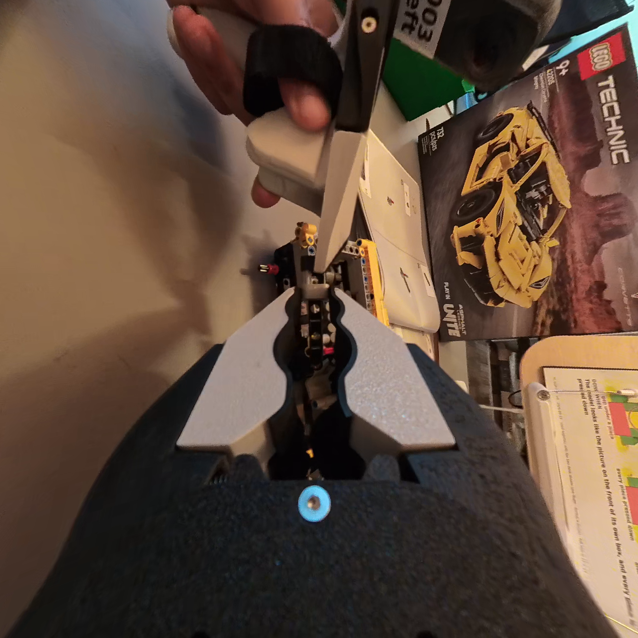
Question: So which is further, the printed sheet at (586, 466) or the surface at (26, 452)?
Answer: The printed sheet at (586, 466)

Question: The surface at (569, 214) closer than 0.2 m to the lens? Write 1 for yes and 0 for no.
Answer: 0

Question: Please report the distance between the lens and the surface at (457, 166). Give it in meters.
Answer: 0.451 m

Question: Report the depth value at the surface at (124, 414). Give it in meters.
Answer: 0.136 m

Question: How far are the printed sheet at (586, 466) and the surface at (457, 166) from each other (meters)?
Answer: 0.453 m

Question: Based on this photo, what's the distance between the surface at (316, 328) and the surface at (26, 452) (meters)?
Answer: 0.138 m

Question: which is nearer, the surface at (316, 328) or the surface at (340, 108)
Answer: The surface at (340, 108)

